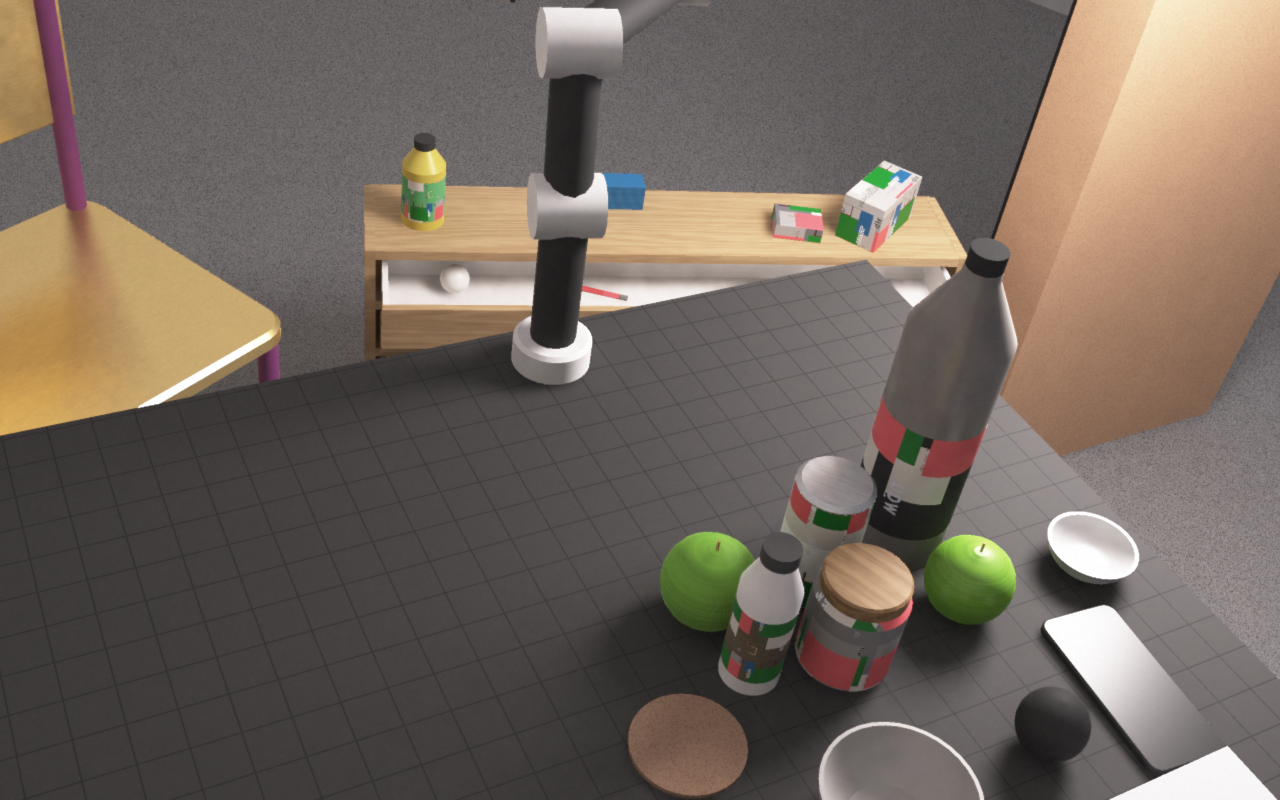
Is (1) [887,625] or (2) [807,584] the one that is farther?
(2) [807,584]

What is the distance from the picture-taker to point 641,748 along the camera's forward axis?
40.64 inches

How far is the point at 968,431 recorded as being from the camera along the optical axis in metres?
1.106

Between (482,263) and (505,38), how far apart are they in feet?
5.167

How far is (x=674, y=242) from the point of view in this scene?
206.7cm

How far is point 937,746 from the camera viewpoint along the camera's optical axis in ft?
3.359

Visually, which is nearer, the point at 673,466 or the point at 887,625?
the point at 887,625

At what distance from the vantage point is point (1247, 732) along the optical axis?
1.121m

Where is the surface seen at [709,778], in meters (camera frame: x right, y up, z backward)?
(0.051, -0.278, -1.020)

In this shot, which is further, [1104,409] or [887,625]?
[1104,409]

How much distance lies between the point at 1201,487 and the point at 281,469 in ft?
6.076

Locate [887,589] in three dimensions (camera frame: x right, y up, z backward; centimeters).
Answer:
(18.8, -14.4, -105.5)

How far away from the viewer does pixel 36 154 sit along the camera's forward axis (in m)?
2.837

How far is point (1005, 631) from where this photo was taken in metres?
1.172

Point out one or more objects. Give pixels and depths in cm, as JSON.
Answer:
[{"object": "can", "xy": [827, 510], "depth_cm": 108.4}, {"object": "ball", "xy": [1052, 724], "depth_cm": 104.0}]

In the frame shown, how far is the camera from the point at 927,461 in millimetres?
1124

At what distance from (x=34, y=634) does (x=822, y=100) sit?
2.720 metres

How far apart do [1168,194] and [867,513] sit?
4.231 ft
